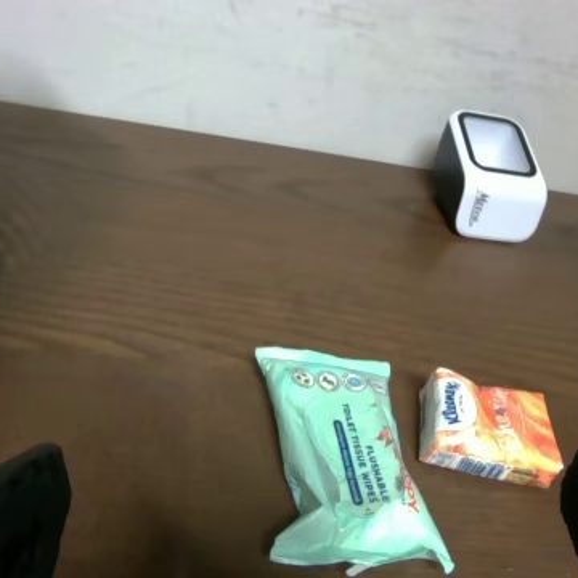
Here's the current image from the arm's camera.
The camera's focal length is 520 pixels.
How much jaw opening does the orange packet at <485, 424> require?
5.2 centimeters
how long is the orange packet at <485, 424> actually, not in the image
7.6 centimeters
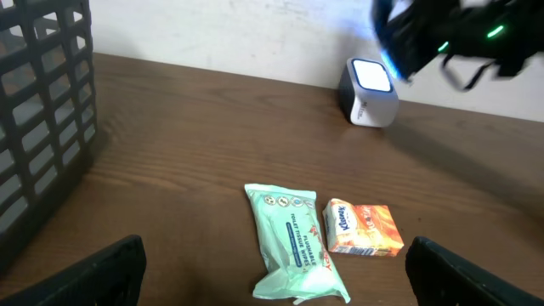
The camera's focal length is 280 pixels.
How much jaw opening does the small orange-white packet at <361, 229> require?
5.2 centimeters
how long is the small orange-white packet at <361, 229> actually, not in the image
7.4 centimeters
